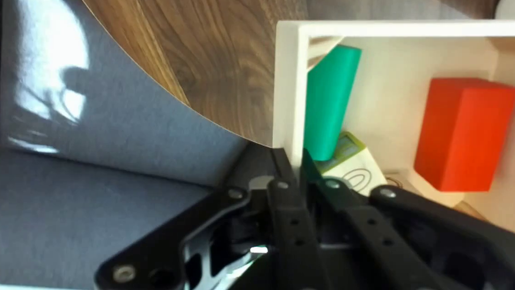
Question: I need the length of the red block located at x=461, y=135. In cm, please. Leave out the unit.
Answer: 6.9

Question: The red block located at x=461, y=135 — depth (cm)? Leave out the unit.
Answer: 19.0

